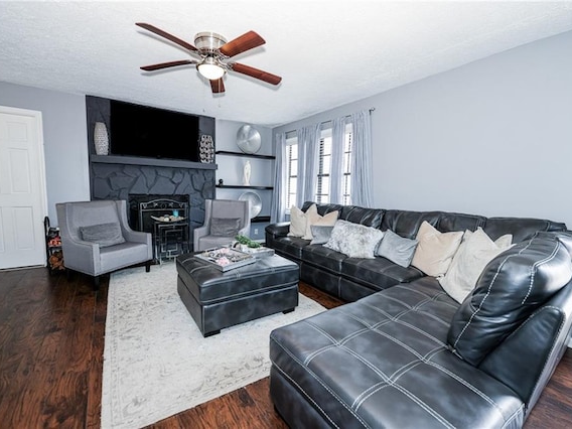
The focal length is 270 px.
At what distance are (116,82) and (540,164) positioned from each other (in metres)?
4.55

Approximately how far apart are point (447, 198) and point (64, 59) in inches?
169

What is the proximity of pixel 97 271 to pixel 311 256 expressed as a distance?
2.41 meters

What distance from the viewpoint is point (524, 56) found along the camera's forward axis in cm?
244

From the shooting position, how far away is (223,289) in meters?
2.12

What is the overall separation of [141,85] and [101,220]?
1.83 m

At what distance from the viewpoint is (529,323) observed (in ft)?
3.36

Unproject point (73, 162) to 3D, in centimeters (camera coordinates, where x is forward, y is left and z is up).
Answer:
(383, 311, 75)

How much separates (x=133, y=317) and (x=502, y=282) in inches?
103

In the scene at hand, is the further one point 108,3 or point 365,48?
point 365,48

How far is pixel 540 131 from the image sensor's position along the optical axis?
2359mm

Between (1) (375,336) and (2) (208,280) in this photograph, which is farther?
(2) (208,280)

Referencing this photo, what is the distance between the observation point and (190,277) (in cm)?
225

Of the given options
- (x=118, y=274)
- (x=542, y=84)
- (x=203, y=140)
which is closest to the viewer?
(x=542, y=84)

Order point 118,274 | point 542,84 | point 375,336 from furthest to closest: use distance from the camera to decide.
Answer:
point 118,274
point 542,84
point 375,336

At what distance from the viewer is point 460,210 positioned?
2.91m

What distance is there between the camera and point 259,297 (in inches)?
91.3

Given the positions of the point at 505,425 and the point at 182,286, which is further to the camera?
the point at 182,286

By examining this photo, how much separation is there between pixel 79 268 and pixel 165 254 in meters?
1.41

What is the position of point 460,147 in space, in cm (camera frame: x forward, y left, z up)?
(289, -182, 70)

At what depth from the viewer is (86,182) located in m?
3.95

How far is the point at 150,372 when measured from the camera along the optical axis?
1693 mm

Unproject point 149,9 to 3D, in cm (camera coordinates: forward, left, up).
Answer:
(192, 99, 148)
